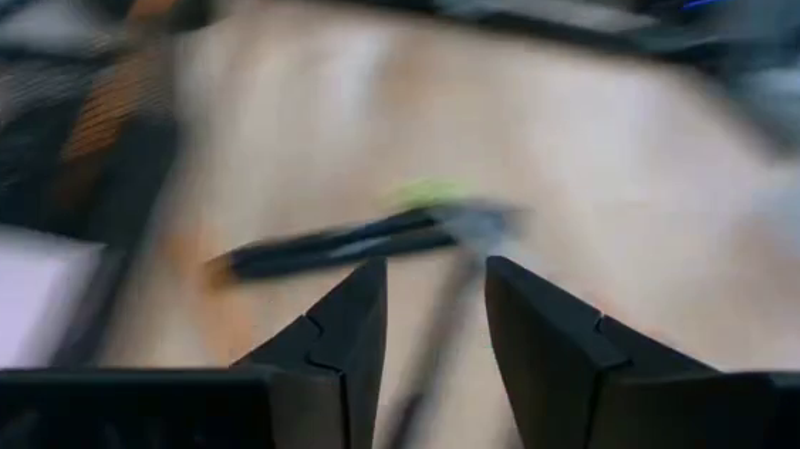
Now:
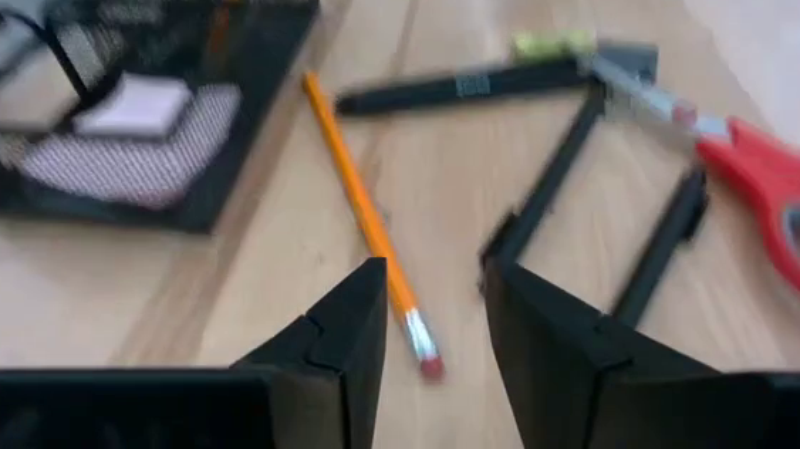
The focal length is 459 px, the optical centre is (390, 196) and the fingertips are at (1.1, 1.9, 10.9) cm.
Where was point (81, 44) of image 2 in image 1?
out of view
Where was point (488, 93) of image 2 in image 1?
[360, 254]
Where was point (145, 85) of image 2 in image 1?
out of view
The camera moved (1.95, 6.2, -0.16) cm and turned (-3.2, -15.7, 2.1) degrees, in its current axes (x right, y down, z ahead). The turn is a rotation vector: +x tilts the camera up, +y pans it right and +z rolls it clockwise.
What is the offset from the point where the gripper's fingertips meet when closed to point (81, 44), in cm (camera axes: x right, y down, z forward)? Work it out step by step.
Same point in image 1: out of view, so can't triangulate
Depth by eye ~ 23.7 cm
Right of the camera ~ -16.1 cm
Down from the camera ~ -8.0 cm
From the fingertips = (right, down, depth) - fingertips = (-16.1, -8.0, 23.7) - (1.1, 1.9, 10.9) = (-17.2, -9.9, 12.8) cm
Between the fingers? no
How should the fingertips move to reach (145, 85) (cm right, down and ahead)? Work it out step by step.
Same point in image 1: out of view, so can't triangulate
Depth by eye ~ 24.1 cm
Right of the camera ~ -13.0 cm
Down from the camera ~ -5.9 cm
From the fingertips = (right, down, depth) - fingertips = (-13.0, -5.9, 24.1) - (1.1, 1.9, 10.9) = (-14.1, -7.8, 13.2) cm
Between the fingers? no
